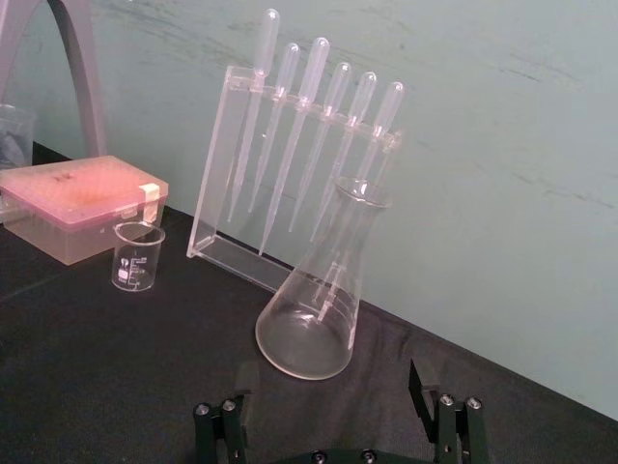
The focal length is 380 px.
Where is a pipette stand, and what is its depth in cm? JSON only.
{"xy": [228, 242], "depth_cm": 42.9}
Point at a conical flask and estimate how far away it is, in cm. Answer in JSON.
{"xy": [305, 328], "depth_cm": 33.2}
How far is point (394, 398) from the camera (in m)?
0.31
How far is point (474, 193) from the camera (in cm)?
58.4
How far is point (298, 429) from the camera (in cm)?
26.1
